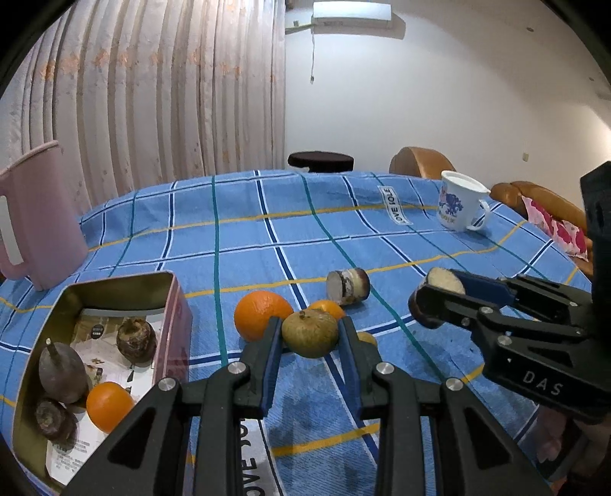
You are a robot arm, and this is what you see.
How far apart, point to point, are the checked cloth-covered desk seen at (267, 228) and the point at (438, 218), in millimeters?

About 332 mm

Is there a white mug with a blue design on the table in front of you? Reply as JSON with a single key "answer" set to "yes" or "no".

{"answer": "yes"}

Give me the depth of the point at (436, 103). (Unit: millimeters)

About 1766 mm

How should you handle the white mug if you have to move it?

Gently by the handle, kept upright.

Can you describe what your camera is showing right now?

Dark gripper fingers hold a brownish round fruit over a table with a blue checked cloth, with a box of produce on the left, a second gripper on the right holding another item, and curtains and a white wall behind.

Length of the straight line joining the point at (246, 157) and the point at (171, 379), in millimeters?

About 2087 mm

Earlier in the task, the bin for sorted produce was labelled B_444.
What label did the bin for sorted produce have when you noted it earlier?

The bin for sorted produce was labelled B_444.

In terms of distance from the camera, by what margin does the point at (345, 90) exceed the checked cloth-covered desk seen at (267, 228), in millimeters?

About 1639 mm

